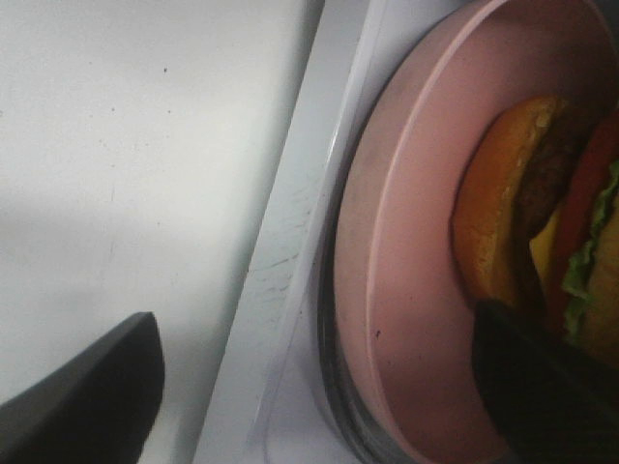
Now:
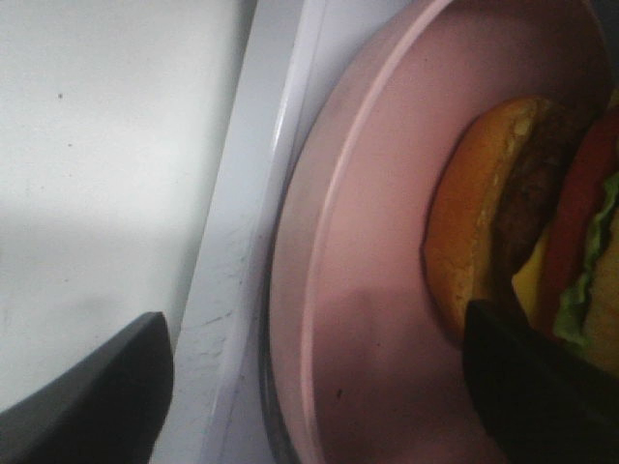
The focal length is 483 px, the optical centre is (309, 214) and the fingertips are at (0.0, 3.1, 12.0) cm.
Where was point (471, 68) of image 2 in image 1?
[502, 68]
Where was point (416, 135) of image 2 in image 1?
[453, 122]
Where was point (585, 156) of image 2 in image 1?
[595, 145]
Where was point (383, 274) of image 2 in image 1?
[419, 239]
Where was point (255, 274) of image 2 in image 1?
[318, 225]
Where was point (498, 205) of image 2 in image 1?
[520, 183]
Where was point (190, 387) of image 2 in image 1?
[258, 316]
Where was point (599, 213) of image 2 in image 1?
[604, 189]
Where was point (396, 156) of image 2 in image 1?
[435, 137]
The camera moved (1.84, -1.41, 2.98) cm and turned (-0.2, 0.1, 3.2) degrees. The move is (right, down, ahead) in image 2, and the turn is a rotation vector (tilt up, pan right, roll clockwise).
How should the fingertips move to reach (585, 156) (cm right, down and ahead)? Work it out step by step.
Match in image 1: (595, 145)
Lens distortion: small
Corrected for the turn = (595, 145) rotated by (0.2, -0.1, -3.2) degrees = (590, 128)
Disparity in y = 128 - 156 = -28 px
Pixels from centre = 128 - 214 = -86 px
Depth = (focal length * move down - pixels from centre * move ahead) / disparity = (483 * (-1.41) - (-86) * 2.98) / (-28) = (-681.03 - (-256.28)) / (-28) = -424.75 / (-28) = 15.2 cm
Right of the camera = (x - centre x) * depth / focal length = (585 - 309) * 15.2 / 483 = 8.7 cm
Down from the camera = (y - centre y) * depth / focal length = (156 - 214) * 15.2 / 483 = -1.8 cm
Offset = (right, down, depth) - fingertips = (8.7, -1.8, 15.2) - (0.0, 3.1, 12.0) = (8.7, -4.9, 3.2) cm
Between the fingers? no
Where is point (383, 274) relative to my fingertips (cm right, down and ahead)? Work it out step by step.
Match in image 1: (419, 239)
Lens distortion: small
Corrected for the turn = (419, 239) rotated by (0.2, -0.1, -3.2) degrees = (419, 231)
Disparity in y = 231 - 274 = -43 px
Pixels from centre = 231 - 214 = 17 px
Depth = (focal length * move down - pixels from centre * move ahead) / disparity = (483 * (-1.41) - 17 * 2.98) / (-43) = (-681.03 - 50.66) / (-43) = -731.69 / (-43) = 17.0 cm
Right of the camera = (x - centre x) * depth / focal length = (383 - 309) * 17.0 / 483 = 2.6 cm
Down from the camera = (y - centre y) * depth / focal length = (274 - 214) * 17.0 / 483 = 2.1 cm
Offset = (right, down, depth) - fingertips = (2.6, 2.1, 17.0) - (0.0, 3.1, 12.0) = (2.6, -1.0, 5.0) cm
Between the fingers? no
